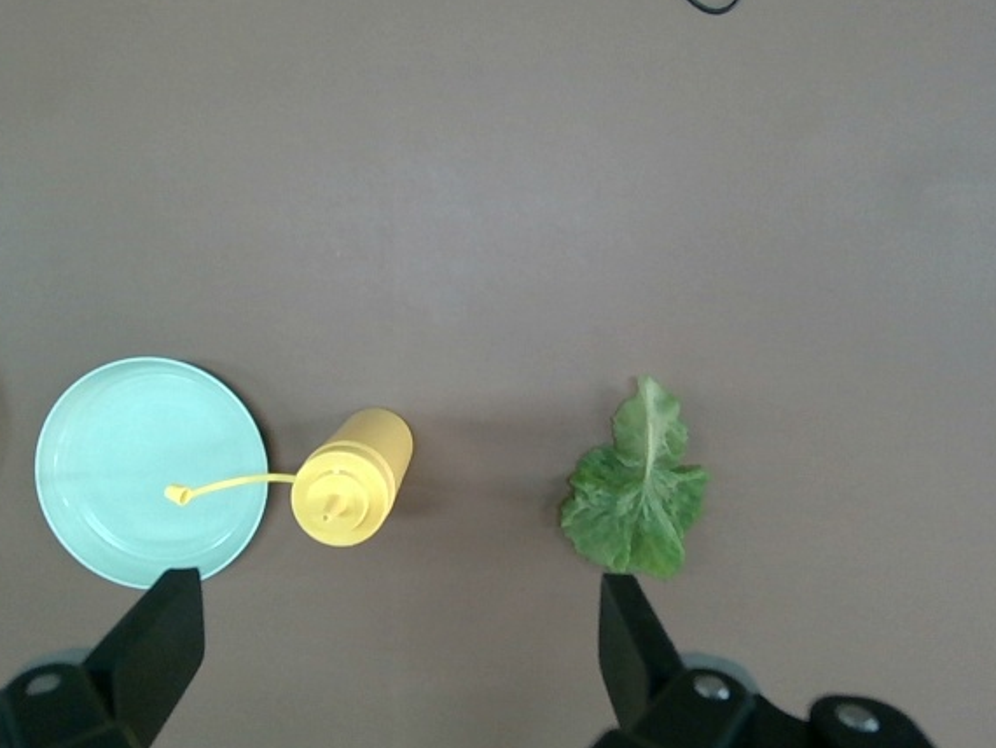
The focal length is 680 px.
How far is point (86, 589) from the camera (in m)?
0.598
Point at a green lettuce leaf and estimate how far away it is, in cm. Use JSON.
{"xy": [629, 511], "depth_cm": 56.4}
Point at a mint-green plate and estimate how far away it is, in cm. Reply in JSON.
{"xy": [147, 423], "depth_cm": 57.9}
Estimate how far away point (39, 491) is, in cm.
56.5
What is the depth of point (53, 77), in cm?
57.0
